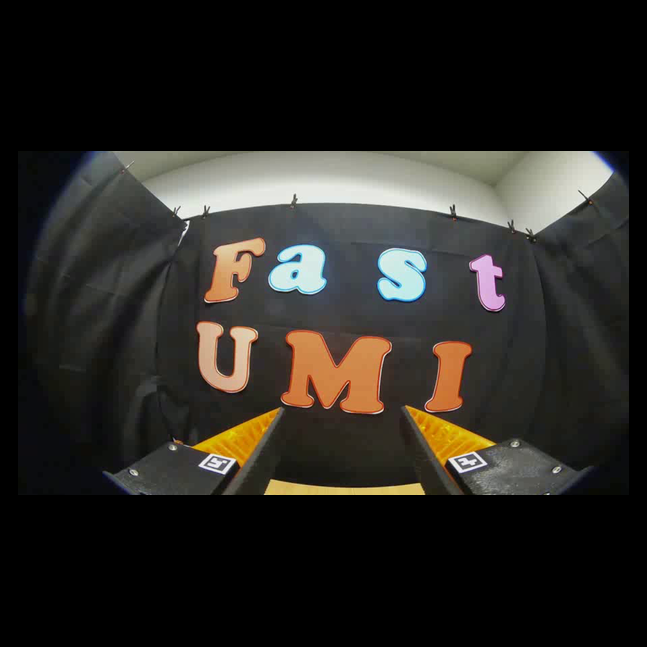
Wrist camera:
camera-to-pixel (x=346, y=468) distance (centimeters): 65.6
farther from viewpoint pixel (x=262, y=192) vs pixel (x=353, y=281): pixel (x=262, y=192)
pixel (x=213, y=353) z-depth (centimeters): 80.4
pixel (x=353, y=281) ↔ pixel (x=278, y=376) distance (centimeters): 47.9
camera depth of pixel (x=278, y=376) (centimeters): 75.3
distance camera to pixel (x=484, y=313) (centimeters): 69.0
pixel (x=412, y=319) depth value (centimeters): 73.1
